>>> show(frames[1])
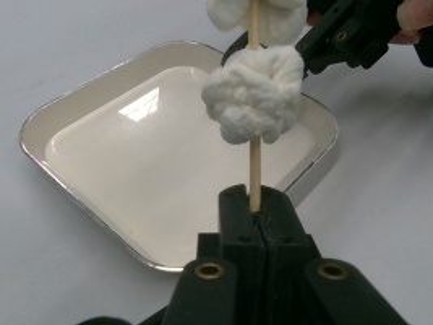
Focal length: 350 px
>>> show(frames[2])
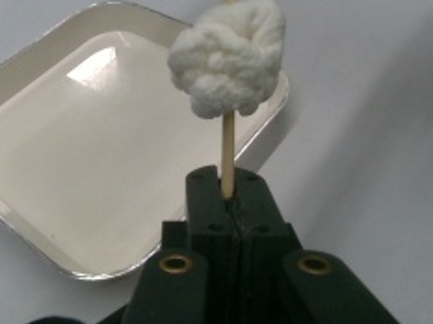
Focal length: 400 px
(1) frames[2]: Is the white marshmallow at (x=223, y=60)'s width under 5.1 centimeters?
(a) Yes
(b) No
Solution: (a)
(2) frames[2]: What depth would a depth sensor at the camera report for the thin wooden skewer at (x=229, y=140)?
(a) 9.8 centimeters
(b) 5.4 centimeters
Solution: (a)
